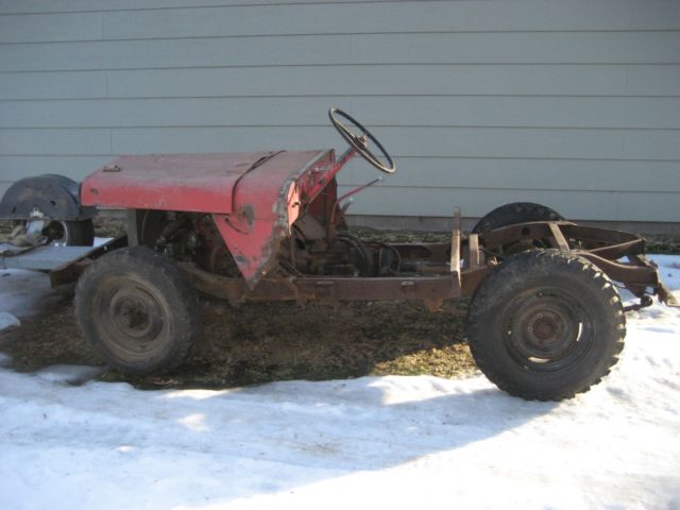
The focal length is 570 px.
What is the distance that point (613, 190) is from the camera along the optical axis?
22.1ft

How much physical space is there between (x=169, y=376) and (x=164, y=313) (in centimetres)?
43

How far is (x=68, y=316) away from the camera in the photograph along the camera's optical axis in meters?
4.57

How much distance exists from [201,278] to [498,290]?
176 cm

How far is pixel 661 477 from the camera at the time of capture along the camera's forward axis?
7.81 feet

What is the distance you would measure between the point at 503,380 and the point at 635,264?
1.42 m

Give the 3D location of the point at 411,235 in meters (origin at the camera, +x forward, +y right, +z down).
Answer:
(6.95, 0.88, -0.24)

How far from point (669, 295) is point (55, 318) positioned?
436cm

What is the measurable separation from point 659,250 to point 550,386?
13.7 feet

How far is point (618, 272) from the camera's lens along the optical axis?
129 inches

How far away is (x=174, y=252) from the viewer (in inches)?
152

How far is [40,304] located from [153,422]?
8.43 ft

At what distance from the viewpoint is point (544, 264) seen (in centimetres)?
296

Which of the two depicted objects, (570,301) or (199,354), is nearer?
(570,301)

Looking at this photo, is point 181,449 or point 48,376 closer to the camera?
point 181,449

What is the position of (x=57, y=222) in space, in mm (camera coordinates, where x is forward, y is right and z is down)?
(5086, -2526, -290)

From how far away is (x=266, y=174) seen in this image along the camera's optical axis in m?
3.27

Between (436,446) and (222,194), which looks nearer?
(436,446)

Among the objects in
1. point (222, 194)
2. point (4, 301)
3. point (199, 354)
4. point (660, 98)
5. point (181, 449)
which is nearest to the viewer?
point (181, 449)

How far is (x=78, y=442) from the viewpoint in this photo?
269 centimetres

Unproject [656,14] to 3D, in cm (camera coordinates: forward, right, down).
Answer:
(632, 351, -268)

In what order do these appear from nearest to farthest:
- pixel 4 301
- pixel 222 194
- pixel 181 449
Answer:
1. pixel 181 449
2. pixel 222 194
3. pixel 4 301

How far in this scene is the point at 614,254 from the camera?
12.2ft
